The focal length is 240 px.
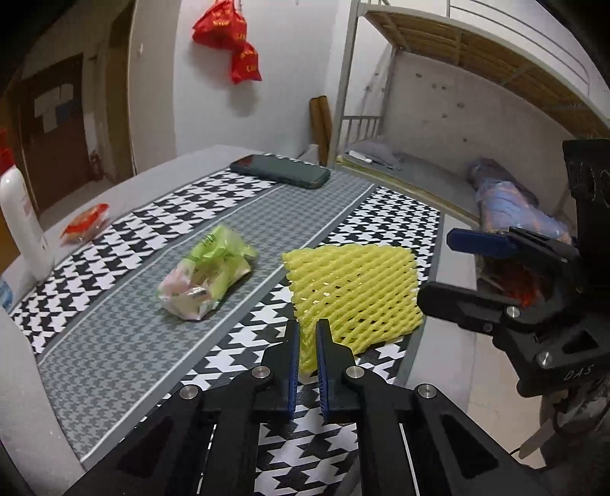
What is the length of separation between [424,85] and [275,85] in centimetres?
125.9

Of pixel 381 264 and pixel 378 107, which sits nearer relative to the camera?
pixel 381 264

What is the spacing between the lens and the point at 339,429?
11.4cm

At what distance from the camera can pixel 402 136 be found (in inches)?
69.55

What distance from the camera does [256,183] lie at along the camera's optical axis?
0.338 metres

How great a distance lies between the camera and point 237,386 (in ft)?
0.235

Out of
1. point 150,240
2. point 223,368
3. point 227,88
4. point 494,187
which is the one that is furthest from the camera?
point 227,88

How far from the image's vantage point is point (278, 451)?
0.101m

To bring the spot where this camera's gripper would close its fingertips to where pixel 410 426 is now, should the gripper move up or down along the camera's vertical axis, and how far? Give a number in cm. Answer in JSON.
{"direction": "down", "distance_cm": 2.0}

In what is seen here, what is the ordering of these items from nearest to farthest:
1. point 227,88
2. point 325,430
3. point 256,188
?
point 325,430 → point 256,188 → point 227,88

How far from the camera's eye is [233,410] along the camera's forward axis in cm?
6.0

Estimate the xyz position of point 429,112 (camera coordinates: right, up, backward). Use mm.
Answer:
(1056, 1325, -1504)

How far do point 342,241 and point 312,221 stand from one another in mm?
47

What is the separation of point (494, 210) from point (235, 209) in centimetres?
113.0

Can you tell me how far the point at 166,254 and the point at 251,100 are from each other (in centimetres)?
155.3

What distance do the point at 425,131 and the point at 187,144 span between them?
73.54 inches

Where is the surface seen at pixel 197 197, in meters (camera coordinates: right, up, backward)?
(-0.153, 0.096, -0.294)

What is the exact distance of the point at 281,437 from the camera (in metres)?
0.107

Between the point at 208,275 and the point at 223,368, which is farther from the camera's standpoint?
the point at 208,275

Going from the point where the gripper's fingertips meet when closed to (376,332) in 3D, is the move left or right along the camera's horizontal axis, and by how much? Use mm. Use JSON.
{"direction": "right", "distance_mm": 47}

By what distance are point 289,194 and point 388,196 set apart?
0.163m

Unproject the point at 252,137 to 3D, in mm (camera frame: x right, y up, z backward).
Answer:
(-390, 922, -1479)

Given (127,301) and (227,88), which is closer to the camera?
(127,301)

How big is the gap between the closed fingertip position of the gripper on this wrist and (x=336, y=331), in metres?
0.019

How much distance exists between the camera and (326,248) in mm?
139

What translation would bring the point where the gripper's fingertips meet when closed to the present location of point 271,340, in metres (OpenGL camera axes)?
(-0.024, -0.017, -0.026)

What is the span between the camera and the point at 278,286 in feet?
0.631
